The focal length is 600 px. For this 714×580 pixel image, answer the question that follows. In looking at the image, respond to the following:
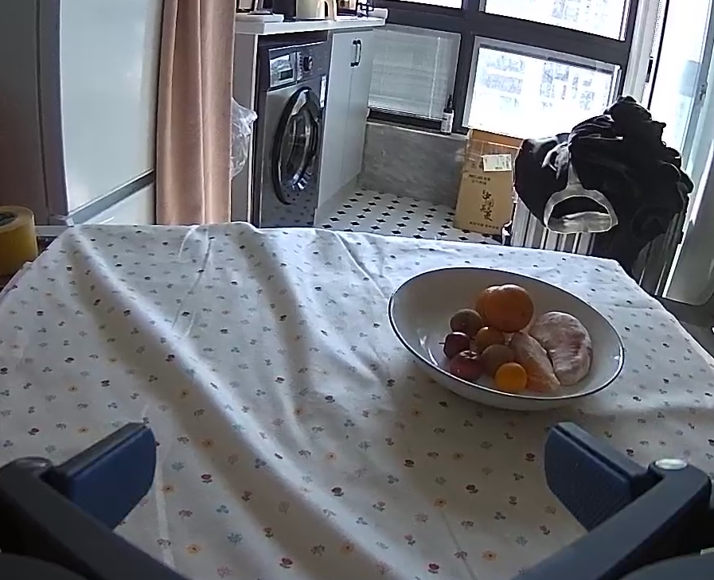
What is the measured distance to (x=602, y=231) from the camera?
132.8 cm

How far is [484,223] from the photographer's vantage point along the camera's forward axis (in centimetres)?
267.8

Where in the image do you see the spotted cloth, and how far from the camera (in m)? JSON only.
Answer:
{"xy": [240, 362], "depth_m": 0.462}

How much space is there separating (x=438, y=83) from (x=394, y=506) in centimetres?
284.3

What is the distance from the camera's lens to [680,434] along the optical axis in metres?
0.428

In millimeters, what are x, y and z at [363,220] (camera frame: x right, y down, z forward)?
(29, -315, 2686)

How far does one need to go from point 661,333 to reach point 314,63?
5.877ft

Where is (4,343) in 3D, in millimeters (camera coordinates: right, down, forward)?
(-292, 44, 428)

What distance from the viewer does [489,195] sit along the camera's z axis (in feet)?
8.652

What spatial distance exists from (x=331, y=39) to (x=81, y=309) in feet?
6.459

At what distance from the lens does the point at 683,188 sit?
1277 mm

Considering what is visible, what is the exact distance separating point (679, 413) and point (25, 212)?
2.221 feet

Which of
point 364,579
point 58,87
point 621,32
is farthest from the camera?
point 621,32

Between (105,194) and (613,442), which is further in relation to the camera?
(105,194)

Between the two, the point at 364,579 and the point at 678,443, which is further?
the point at 678,443

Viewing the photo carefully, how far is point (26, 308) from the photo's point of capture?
1.559 ft

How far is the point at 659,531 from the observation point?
7.1 cm

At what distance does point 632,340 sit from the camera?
554 mm
